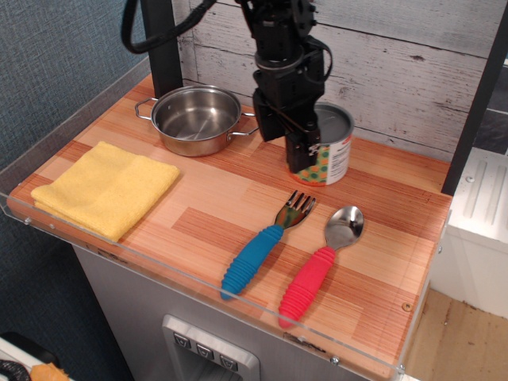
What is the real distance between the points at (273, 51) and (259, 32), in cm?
1.9
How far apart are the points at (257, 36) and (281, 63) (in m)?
0.027
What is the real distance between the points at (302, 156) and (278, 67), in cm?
9.2
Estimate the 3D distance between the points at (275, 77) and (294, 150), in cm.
6.5
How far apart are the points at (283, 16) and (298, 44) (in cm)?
3.3
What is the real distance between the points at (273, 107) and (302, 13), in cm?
8.5
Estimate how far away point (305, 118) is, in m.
0.401
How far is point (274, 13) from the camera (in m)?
0.367
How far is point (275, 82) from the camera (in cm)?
39.3
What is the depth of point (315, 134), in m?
0.412
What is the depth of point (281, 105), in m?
0.410
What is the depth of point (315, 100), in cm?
41.5
